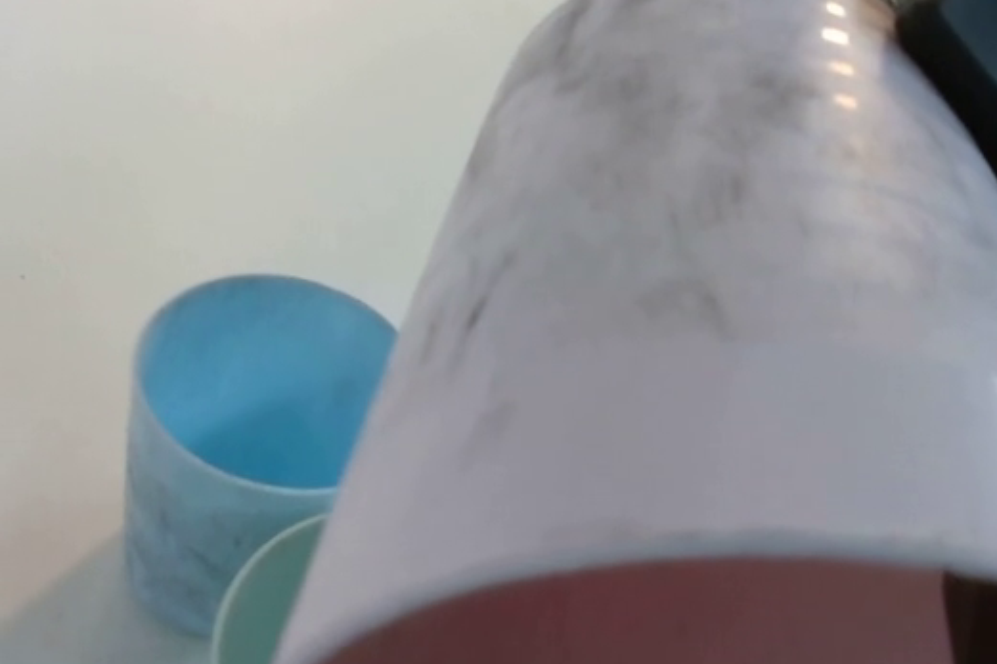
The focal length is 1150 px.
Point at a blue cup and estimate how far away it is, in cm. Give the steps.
Position in the image: (249, 431)
Edges: (162, 620), (289, 278)
Apparent size = √((289 - 162)² + (620 - 278)²) = 365 px
Real size ≈ 11.3 cm
Depth = focal length × real size / apparent size = 1150 × 11.3 / 365 = 35.6 cm
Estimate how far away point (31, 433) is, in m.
0.399
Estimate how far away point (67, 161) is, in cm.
51.6
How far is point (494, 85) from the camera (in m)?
0.743
